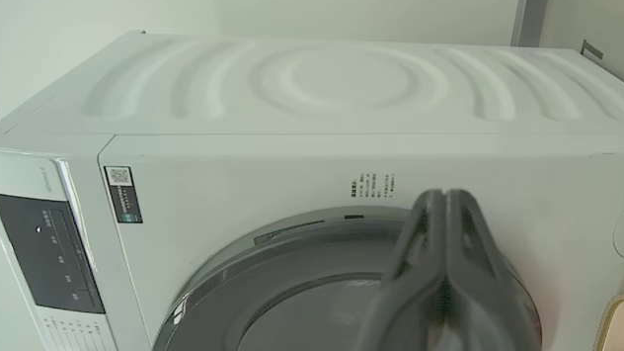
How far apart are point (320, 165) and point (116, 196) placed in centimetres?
20.2

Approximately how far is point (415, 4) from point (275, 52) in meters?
0.413

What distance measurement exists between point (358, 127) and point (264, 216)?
15.1 cm

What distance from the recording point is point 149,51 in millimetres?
822

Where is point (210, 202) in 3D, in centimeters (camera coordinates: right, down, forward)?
(-10.4, 2.9, 54.6)

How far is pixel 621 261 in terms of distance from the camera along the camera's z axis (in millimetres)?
575

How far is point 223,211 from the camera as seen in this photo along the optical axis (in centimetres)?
55.4

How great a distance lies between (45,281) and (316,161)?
0.329m

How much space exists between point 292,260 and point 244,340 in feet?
0.484

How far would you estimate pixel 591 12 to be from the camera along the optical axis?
91.2cm

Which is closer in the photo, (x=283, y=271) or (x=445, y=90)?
(x=283, y=271)

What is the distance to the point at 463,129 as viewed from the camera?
58.6 cm

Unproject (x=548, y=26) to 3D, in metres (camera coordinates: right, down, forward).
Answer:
(0.588, -0.383, 1.142)

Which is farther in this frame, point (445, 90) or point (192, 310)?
point (445, 90)

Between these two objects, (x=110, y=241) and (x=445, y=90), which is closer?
(x=110, y=241)

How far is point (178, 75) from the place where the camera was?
72.0 centimetres

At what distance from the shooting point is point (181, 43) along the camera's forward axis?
2.858 ft

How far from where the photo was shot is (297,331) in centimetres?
63.9

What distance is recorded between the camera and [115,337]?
62.6 cm

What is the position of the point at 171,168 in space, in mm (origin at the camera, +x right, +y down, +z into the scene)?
(-136, -6, 524)

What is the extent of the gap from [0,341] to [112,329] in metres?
1.174
